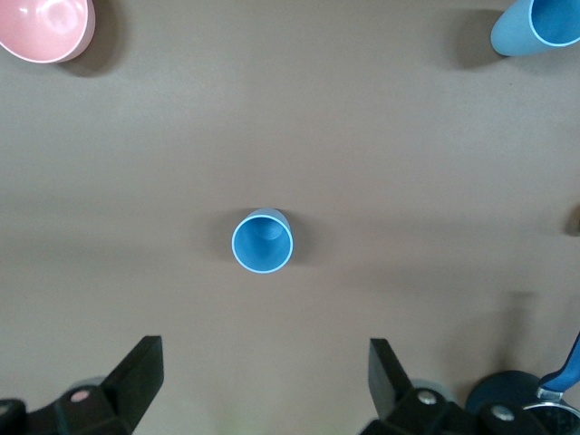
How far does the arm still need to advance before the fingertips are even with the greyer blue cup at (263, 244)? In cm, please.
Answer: 37.8 centimetres.
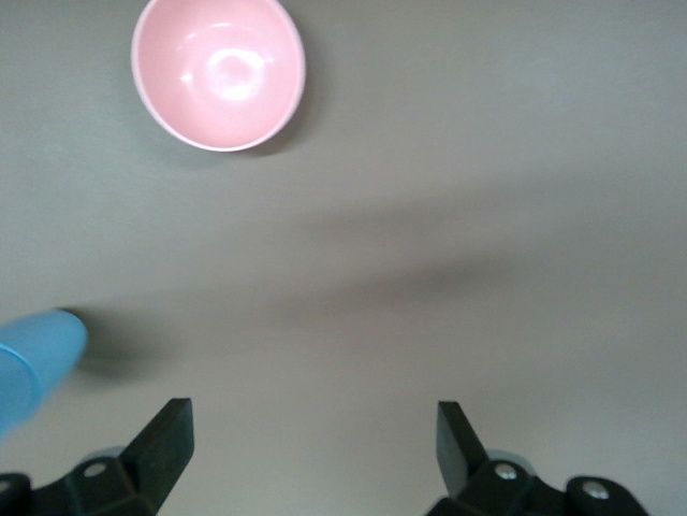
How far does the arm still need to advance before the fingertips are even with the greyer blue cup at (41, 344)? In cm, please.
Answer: 18.8 centimetres.
